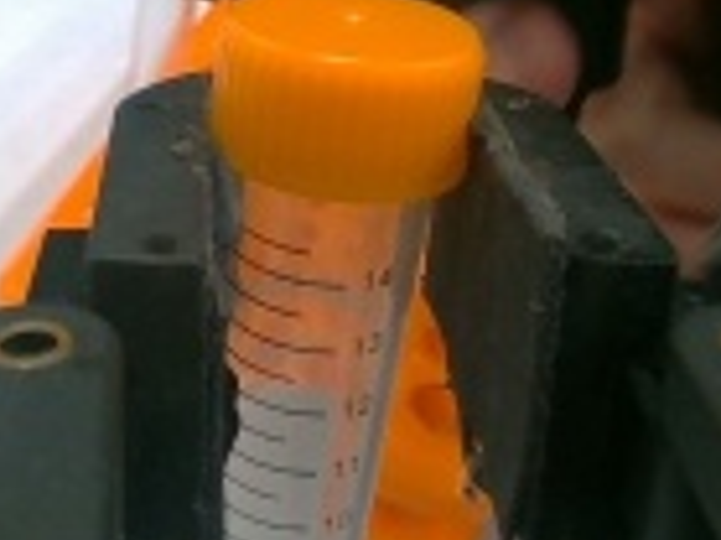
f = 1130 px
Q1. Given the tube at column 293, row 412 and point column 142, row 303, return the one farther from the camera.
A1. the tube at column 293, row 412

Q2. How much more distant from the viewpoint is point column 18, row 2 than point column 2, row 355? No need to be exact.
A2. 38 centimetres

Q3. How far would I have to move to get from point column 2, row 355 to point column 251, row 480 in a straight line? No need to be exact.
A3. 5 centimetres

